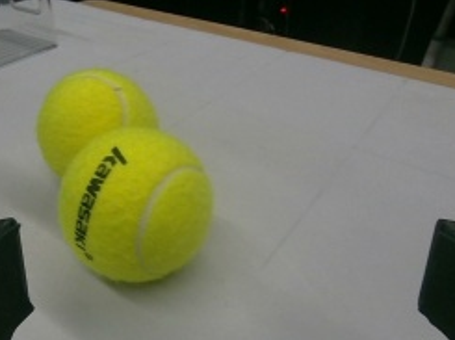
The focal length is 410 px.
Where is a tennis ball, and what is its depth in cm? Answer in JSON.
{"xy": [136, 197], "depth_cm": 14.7}
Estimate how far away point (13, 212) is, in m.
0.224
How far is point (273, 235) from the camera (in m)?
0.212
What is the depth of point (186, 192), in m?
0.155
